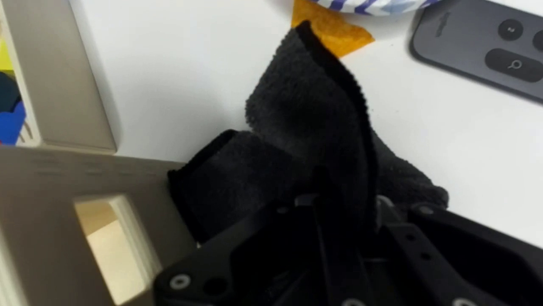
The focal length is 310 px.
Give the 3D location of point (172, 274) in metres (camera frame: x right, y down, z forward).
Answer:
(-0.028, 0.033, 0.087)

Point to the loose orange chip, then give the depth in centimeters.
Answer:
(335, 30), 20.4 centimeters

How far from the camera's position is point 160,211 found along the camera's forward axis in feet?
0.478

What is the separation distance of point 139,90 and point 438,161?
209mm

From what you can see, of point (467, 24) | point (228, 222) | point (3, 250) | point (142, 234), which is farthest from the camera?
point (467, 24)

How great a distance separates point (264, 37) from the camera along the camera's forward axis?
214 mm

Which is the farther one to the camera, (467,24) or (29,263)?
(467,24)

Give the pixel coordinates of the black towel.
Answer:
[314, 106]

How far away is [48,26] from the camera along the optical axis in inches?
8.00

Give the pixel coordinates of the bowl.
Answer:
(385,5)

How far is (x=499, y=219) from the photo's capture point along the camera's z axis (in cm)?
18.6

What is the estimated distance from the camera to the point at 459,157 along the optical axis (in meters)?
0.192

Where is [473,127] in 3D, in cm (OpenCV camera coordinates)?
(12.2, -1.7, 19.1)

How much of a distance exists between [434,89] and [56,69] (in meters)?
0.237

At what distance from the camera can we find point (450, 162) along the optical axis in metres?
0.192

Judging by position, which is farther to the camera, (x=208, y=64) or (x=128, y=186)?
(x=208, y=64)

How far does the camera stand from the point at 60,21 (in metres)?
0.217

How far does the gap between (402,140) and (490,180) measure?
0.182ft

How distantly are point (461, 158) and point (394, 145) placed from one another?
1.57 inches

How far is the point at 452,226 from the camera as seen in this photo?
0.110 m
